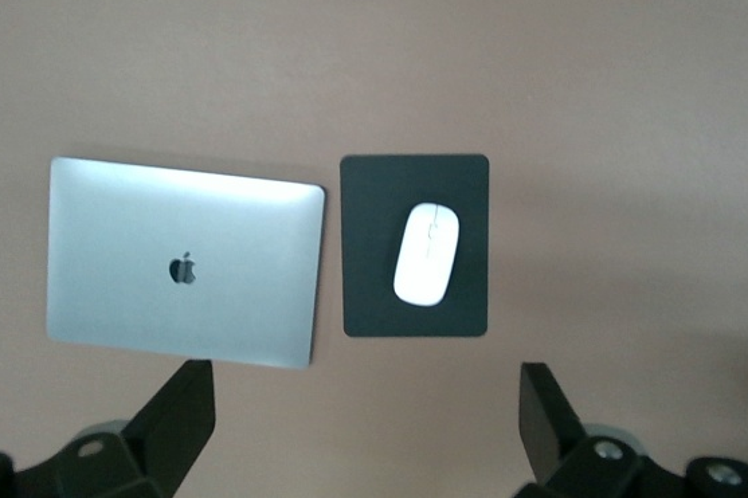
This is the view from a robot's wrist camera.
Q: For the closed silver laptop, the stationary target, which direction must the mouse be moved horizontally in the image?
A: Left
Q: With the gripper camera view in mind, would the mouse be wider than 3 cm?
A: Yes
